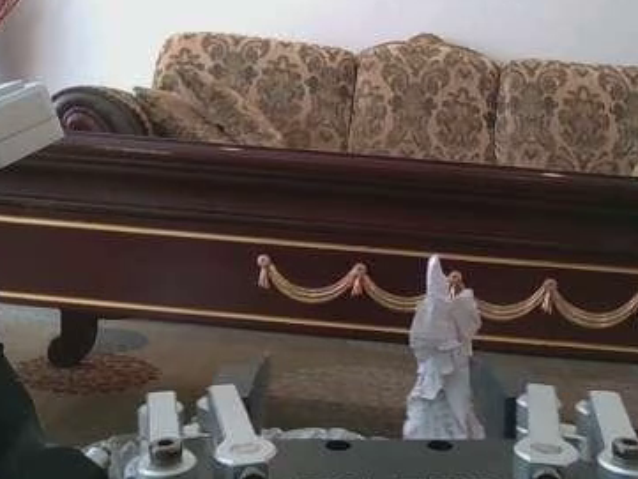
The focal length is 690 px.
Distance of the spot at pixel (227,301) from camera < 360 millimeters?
No
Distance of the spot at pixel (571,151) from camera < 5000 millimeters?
Yes
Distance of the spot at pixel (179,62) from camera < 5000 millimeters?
Yes
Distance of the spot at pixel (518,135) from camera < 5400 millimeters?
Yes
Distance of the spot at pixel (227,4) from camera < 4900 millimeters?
Yes
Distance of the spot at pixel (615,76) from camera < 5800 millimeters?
Yes
